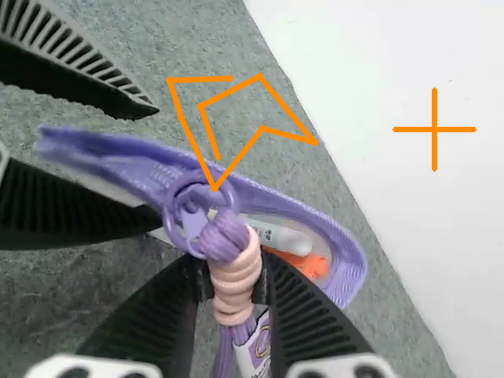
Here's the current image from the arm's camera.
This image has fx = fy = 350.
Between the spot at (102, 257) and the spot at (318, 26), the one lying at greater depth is the spot at (318, 26).
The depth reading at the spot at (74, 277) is 27.2 cm.
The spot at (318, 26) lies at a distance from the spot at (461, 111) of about 21.6 cm.
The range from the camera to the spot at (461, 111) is 39.0 cm.
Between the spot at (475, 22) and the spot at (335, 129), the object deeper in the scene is the spot at (335, 129).
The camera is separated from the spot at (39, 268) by 26.1 cm.
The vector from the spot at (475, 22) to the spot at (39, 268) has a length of 45.4 cm.
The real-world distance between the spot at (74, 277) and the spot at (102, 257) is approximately 2.5 cm.
